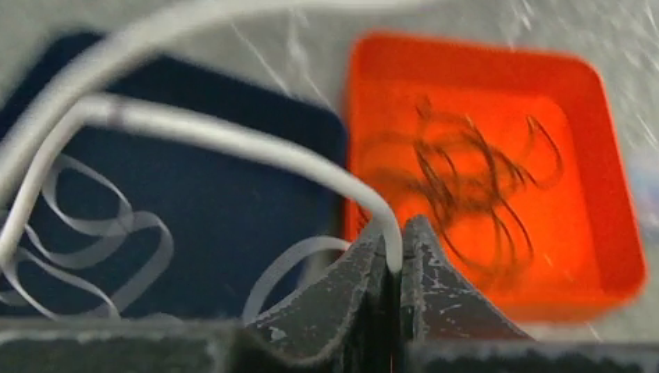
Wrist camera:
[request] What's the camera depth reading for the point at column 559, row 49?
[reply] 19.5 in
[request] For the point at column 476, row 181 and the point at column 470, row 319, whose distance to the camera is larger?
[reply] the point at column 476, row 181
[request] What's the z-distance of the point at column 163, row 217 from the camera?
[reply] 15.3 in
